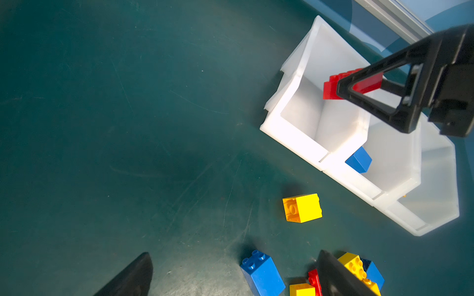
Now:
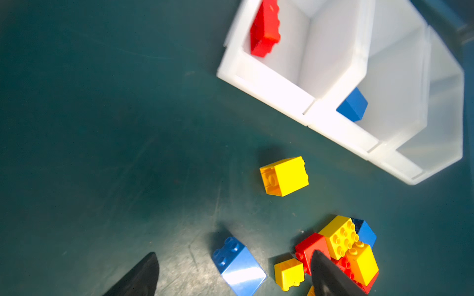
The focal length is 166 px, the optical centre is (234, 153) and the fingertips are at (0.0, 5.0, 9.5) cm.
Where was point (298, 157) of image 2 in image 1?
[314, 193]
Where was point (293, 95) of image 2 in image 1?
[312, 147]
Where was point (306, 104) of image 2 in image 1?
[322, 155]
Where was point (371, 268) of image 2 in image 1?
out of view
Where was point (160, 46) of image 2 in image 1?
[222, 105]
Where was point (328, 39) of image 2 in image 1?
[339, 112]
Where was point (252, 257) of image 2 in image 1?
[275, 267]
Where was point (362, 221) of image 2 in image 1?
[370, 262]
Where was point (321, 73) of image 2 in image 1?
[334, 134]
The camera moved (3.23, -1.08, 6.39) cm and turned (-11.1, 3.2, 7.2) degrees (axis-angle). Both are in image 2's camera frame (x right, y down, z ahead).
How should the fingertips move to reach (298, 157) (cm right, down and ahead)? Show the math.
Same point in image 1: (314, 193)
Lens distortion: small
With the camera's turn undone = (314, 193) rotated by (11.1, -3.2, -7.2) degrees = (304, 150)
Parallax in y = 150 − 157 = -7 px, too small to triangulate
Estimated depth ≈ 19.0 cm
Right of the camera = (x − centre x) × depth / focal length = (298 − 234) × 19.0 / 166 = 7.3 cm
Down from the camera = (y − centre y) × depth / focal length = (157 − 153) × 19.0 / 166 = 0.5 cm
Offset = (right, down, depth) − fingertips = (7.3, 0.5, 19.0) − (0.0, 5.0, 9.5) = (7.3, -4.5, 9.5) cm
Is that point where the fingertips would close? no
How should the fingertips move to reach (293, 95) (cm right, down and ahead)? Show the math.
Same point in image 1: (312, 147)
Lens distortion: small, but non-square pixels can throw off triangulation
Estimated depth ≈ 18.0 cm
Right of the camera ≈ 6.4 cm
Down from the camera ≈ -5.9 cm
Offset = (right, down, depth) − fingertips = (6.4, -5.9, 18.0) − (0.0, 5.0, 9.5) = (6.4, -10.9, 8.5) cm
Is that point where the fingertips would close? no
